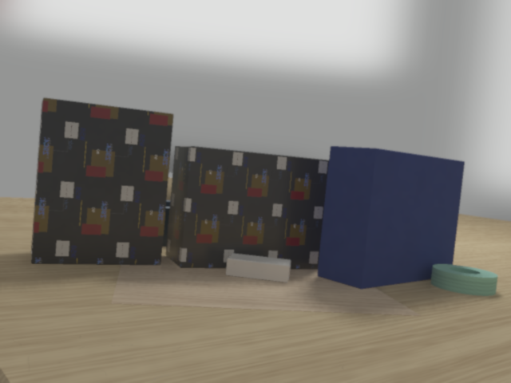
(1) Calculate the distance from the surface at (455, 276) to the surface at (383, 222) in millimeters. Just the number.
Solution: 99
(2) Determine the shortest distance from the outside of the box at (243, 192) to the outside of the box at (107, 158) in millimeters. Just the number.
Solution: 17
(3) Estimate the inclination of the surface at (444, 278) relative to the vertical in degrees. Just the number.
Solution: 0
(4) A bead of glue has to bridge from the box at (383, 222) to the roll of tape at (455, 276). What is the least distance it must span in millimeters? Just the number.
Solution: 5
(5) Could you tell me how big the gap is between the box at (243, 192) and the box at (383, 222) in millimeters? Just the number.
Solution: 25
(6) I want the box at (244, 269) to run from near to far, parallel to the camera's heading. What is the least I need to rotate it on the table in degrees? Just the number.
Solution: 84
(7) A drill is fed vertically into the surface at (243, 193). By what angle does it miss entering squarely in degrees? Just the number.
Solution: 90
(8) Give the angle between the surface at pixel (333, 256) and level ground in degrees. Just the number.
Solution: 90
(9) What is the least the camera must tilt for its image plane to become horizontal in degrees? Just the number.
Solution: 87
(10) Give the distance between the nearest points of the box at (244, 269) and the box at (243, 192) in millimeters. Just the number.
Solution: 4
